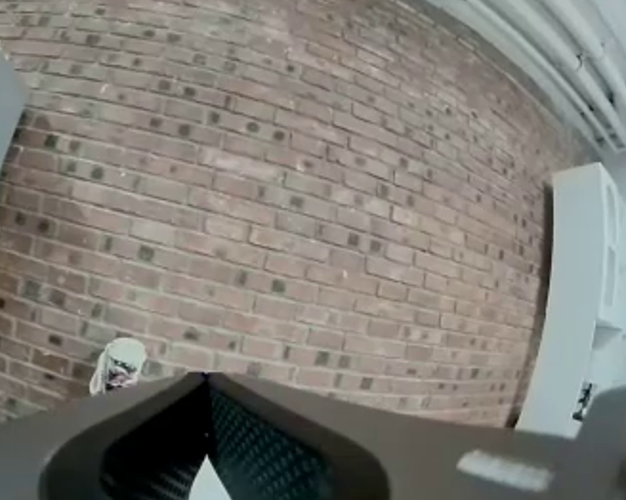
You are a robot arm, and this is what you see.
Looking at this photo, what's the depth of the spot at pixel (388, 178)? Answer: approximately 92.1 centimetres
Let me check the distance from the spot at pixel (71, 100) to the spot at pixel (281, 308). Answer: approximately 80.3 centimetres
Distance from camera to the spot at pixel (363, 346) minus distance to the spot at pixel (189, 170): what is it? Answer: approximately 21.2 centimetres
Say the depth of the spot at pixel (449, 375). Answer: approximately 104.1 centimetres
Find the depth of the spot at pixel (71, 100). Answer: approximately 52.0 centimetres
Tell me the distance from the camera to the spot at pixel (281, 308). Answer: approximately 76.1 centimetres
